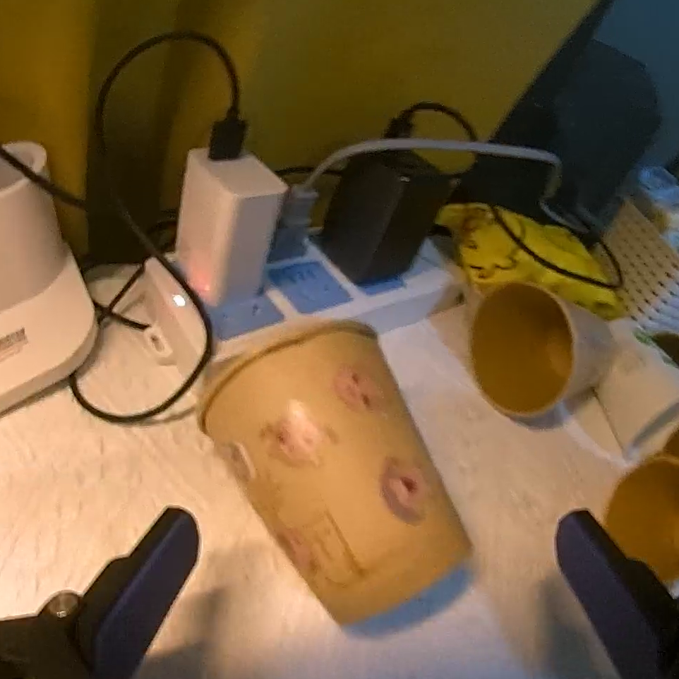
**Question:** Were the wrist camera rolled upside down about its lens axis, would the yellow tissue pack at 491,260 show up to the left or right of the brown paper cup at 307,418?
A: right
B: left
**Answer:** B: left

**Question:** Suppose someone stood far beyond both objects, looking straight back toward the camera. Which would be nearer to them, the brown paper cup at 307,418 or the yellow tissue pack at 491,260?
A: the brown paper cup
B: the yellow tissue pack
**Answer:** B: the yellow tissue pack

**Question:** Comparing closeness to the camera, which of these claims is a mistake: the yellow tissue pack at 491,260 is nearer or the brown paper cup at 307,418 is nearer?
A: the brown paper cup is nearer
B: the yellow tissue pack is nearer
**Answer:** B: the yellow tissue pack is nearer

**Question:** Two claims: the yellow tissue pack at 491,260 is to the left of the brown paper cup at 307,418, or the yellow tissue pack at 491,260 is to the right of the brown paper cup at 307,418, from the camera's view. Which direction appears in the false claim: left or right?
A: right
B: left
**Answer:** B: left

